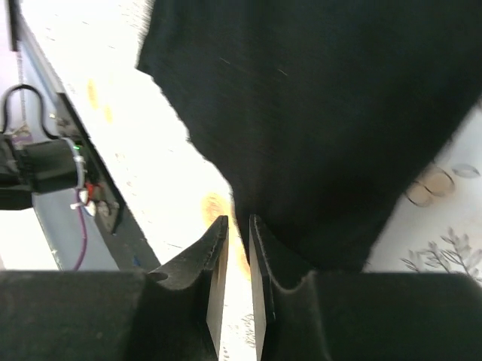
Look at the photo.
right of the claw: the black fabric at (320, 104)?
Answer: yes
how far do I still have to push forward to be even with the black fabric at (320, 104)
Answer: about 1.0in
